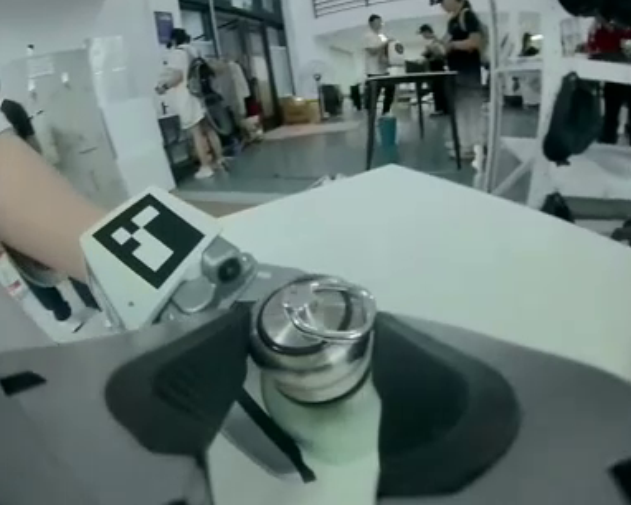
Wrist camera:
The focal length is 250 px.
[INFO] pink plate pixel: not visible
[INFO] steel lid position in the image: 313,340
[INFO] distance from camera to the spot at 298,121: 4.533 m
